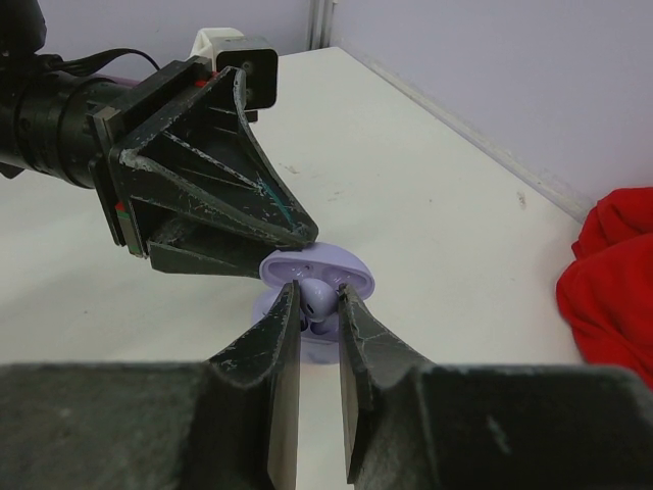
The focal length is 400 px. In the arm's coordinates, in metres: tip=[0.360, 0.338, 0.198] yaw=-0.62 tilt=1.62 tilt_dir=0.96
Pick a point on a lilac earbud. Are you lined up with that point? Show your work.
Lilac earbud: at (318, 296)
Spot straight below the gripper: (319, 299)
Error right in the picture ≈ 0.000 m
Error up in the picture ≈ 0.002 m
Picture right, in the arm's axes = (cos(yaw), sin(yaw)) = (cos(-0.62), sin(-0.62)) = (0.814, -0.581)
Picture up, in the arm's axes = (-sin(yaw), cos(yaw)) = (0.581, 0.814)
Move = error right · picture right + error up · picture up = 0.000 · (0.814, -0.581) + 0.002 · (0.581, 0.814) = (0.001, 0.002) m
New position = tip + move = (0.360, 0.338) + (0.001, 0.002) = (0.361, 0.340) m
Length of the move = √(0.001² + 0.002²) = 0.002 m
Lined up (within 0.02 m)? 0.002 < 0.02, so yes
